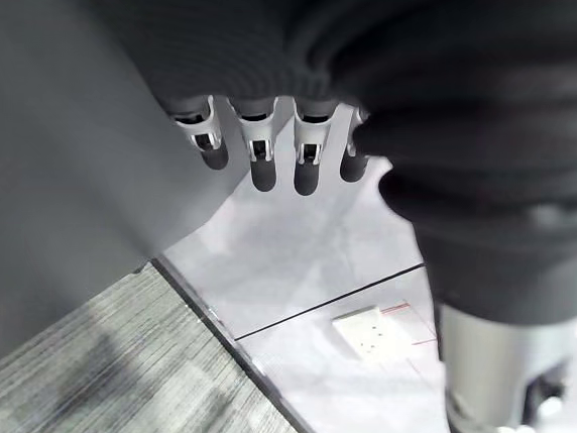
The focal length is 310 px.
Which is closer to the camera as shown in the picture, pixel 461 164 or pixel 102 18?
pixel 461 164

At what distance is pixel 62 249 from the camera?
20.0cm

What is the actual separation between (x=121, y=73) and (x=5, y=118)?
0.135 feet

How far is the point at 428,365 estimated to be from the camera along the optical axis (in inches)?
16.05

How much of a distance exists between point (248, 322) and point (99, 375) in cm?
25.2

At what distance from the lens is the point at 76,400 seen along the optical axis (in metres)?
0.478

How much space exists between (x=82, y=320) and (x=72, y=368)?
7.5 centimetres

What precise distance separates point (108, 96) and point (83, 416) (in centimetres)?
55.2

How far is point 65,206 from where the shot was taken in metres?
0.167

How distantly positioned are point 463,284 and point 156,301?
2.080 feet

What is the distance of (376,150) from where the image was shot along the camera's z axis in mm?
69

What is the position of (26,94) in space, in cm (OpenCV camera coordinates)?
(-8.2, -3.8, 10.0)

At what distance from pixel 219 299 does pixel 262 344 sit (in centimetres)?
11.7

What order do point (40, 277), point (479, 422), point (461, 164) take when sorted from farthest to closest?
point (40, 277)
point (479, 422)
point (461, 164)

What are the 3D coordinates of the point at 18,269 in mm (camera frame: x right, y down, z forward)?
(-161, 32, 187)

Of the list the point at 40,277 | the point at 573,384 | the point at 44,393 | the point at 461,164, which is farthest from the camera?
the point at 44,393

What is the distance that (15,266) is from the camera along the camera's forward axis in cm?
18.2

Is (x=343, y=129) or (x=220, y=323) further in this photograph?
(x=220, y=323)

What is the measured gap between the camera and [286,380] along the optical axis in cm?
58.8

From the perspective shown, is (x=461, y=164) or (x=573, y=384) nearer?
(x=461, y=164)

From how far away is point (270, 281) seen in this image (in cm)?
49.4

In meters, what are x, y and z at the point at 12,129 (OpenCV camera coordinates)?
(-0.093, -0.029, 0.107)

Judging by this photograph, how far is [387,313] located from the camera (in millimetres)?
404
